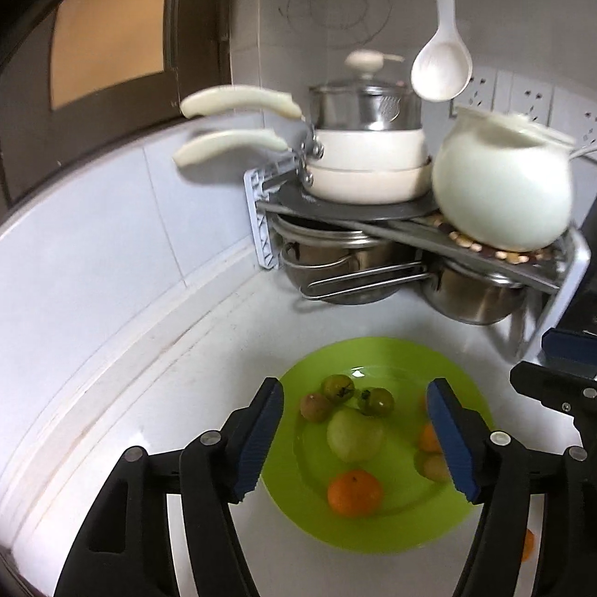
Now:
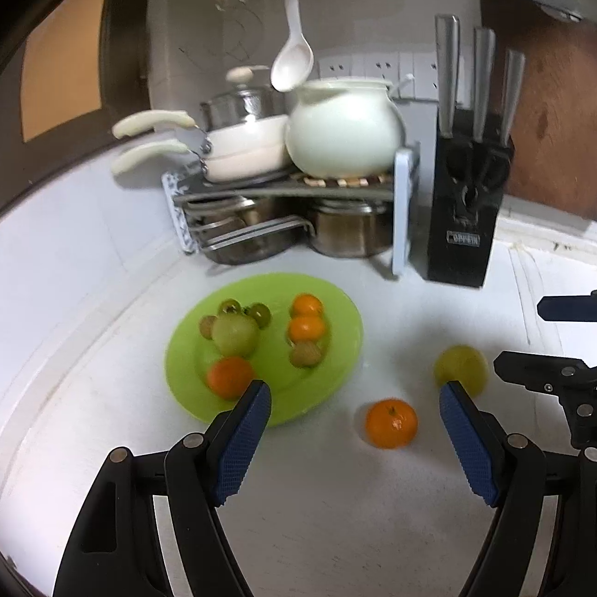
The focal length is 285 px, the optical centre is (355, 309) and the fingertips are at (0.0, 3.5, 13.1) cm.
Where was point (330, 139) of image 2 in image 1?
[499, 198]
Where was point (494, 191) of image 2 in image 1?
out of view
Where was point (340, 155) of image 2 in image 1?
[506, 221]
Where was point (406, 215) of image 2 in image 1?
[560, 313]
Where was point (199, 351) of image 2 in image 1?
[299, 434]
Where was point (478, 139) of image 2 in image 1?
out of view
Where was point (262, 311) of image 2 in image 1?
[385, 400]
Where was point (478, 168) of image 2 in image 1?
out of view
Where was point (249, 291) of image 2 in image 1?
[360, 359]
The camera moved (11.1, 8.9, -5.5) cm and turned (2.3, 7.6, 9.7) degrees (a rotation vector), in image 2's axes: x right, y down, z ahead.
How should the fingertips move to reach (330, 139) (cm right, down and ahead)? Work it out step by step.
In image 1: (499, 198)
Lens distortion: too large to triangulate
Estimated depth ≈ 27.5 cm
Right of the camera ≈ -2.8 cm
Down from the camera ≈ -18.8 cm
Offset = (right, down, depth) - fingertips = (-2.8, -18.8, 27.5) - (0.0, 3.5, 13.1) = (-2.8, -22.3, 14.4) cm
Between the fingers? no
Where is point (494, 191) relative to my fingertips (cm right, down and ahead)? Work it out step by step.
In image 1: out of view, so can't triangulate
Estimated depth ≈ 26.8 cm
Right of the camera ≈ 15.4 cm
Down from the camera ≈ -13.0 cm
Offset = (right, down, depth) - fingertips = (15.4, -13.0, 26.8) - (0.0, 3.5, 13.1) = (15.4, -16.5, 13.7) cm
Between the fingers? no
